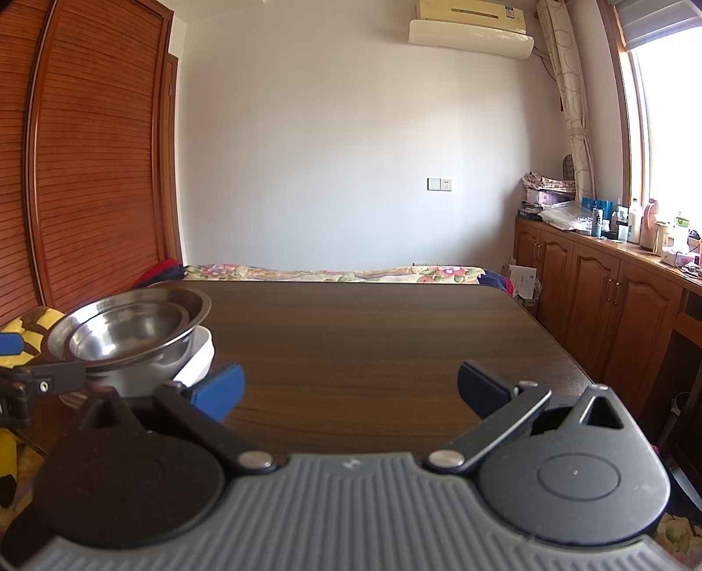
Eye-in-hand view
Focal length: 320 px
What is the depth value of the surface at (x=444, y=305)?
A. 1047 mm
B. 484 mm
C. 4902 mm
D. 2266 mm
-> B
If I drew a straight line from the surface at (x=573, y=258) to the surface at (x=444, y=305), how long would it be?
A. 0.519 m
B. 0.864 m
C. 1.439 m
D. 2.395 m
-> C
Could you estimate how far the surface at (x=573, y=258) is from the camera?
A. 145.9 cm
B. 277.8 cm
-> A
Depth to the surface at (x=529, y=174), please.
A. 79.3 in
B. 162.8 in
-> A
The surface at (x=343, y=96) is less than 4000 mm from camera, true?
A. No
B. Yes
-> B
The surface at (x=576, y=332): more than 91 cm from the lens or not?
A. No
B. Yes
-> B
